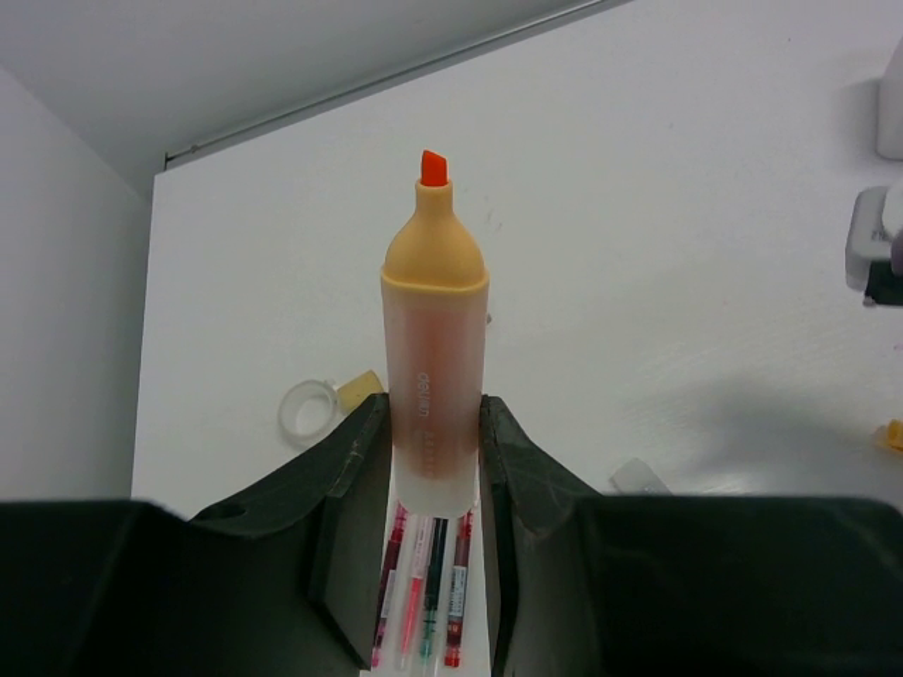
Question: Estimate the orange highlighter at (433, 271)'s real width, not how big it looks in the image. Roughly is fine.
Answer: 0.02 meters

